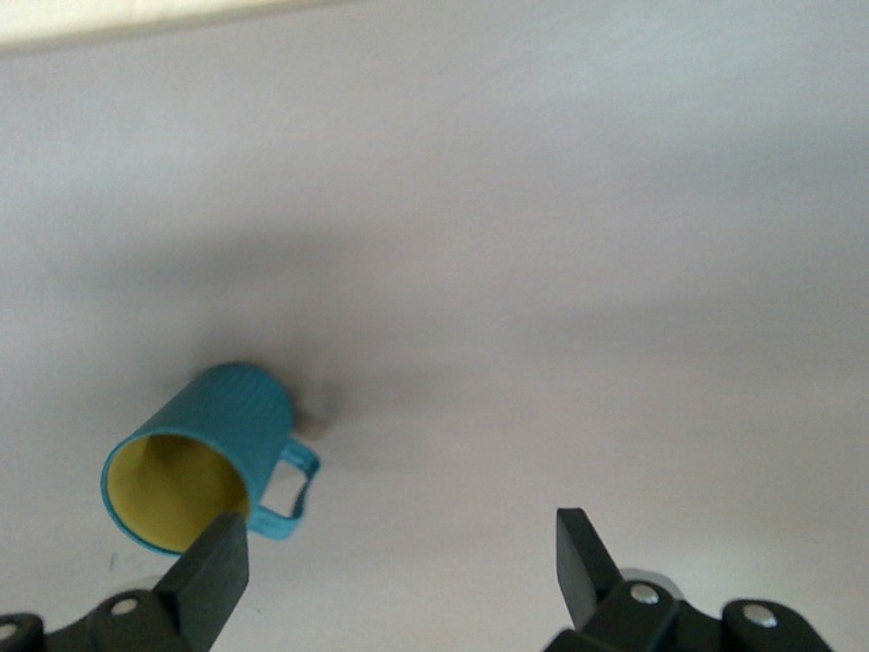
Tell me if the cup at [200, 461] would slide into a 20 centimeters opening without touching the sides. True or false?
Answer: True
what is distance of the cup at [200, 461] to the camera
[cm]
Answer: ~31.2 centimeters
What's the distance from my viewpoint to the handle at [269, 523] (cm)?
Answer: ~30.5 centimeters
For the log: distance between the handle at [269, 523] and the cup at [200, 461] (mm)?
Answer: ~56 millimeters
